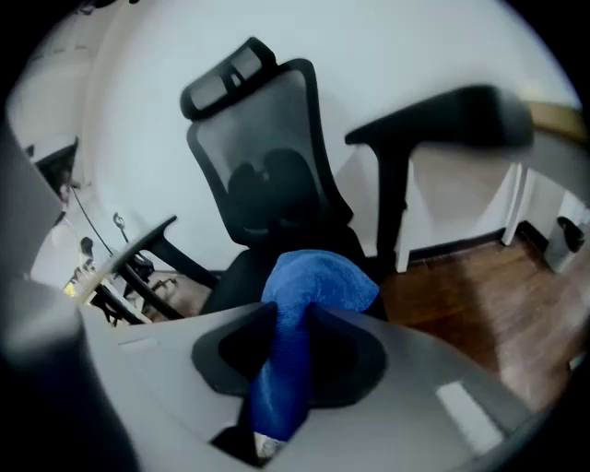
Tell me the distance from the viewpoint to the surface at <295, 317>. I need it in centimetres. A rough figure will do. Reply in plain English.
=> 9 cm from the camera.
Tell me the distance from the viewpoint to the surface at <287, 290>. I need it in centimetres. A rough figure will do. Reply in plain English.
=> 10 cm from the camera.
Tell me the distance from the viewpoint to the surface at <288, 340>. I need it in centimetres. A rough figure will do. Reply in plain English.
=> 9 cm from the camera.
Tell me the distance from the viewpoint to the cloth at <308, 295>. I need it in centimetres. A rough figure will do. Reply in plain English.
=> 10 cm from the camera.
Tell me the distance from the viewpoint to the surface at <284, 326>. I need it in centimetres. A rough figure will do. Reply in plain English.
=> 9 cm from the camera.
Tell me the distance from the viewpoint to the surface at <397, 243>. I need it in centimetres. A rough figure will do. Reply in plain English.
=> 55 cm from the camera.
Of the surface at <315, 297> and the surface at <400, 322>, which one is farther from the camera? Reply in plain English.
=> The more distant is the surface at <400, 322>.
